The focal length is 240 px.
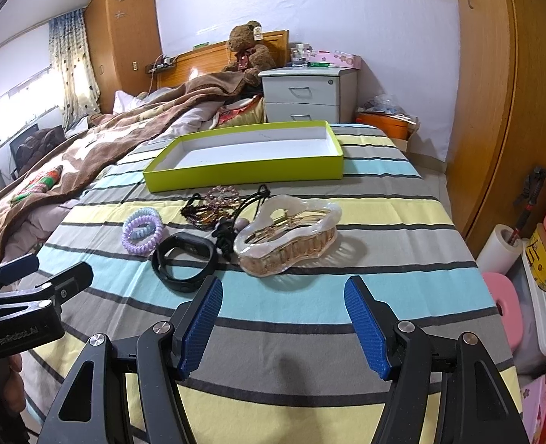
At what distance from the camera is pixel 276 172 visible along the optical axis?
0.937 feet

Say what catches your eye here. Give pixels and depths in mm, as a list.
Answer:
- wristband (186, 261): 208 mm

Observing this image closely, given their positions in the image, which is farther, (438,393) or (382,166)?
(382,166)

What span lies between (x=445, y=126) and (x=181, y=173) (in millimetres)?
1467

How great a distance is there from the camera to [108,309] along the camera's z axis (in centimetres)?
16.6

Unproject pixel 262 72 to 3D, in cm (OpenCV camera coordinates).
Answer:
(-6.0, -73.5, 99.3)

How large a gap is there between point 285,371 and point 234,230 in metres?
0.130

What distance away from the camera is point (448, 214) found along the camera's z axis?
2.965 feet

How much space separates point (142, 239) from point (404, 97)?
4.794 ft

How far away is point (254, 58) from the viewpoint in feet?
3.435

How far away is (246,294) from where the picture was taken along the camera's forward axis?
0.175 meters

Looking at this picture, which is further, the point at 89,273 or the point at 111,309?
the point at 111,309

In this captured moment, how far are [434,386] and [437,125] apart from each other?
4.868 ft

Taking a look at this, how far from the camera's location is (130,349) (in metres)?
0.065

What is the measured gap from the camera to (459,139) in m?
0.830

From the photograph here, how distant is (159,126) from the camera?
2.875 feet

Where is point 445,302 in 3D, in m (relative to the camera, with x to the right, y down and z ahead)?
(0.134, 0.063, 0.140)

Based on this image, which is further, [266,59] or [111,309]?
[266,59]
